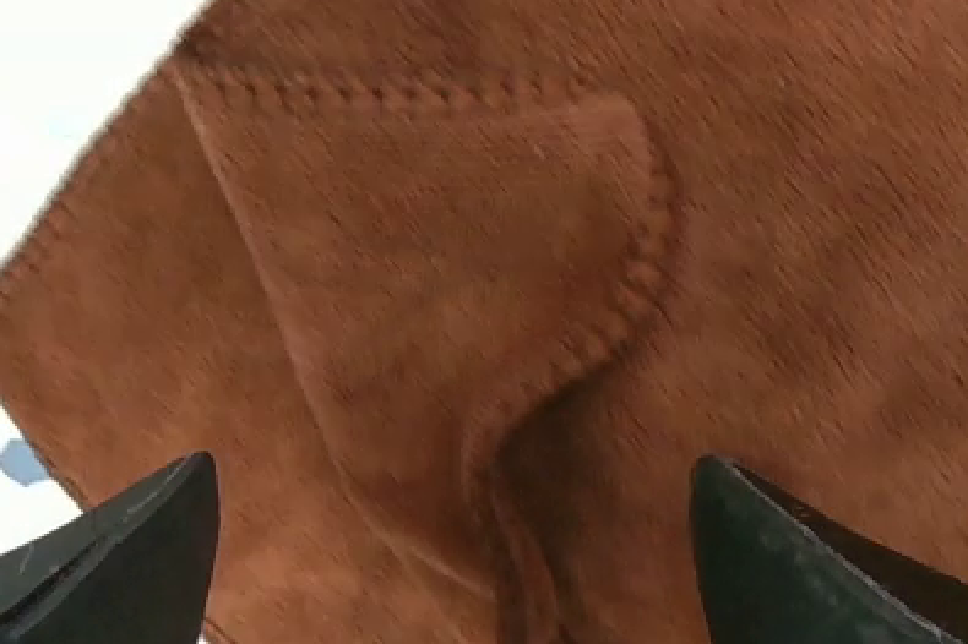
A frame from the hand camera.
| the dark brown towel at (662, 116) range from camera | 5.5 inches |
| the dark brown towel at (662, 116) L/R | right |
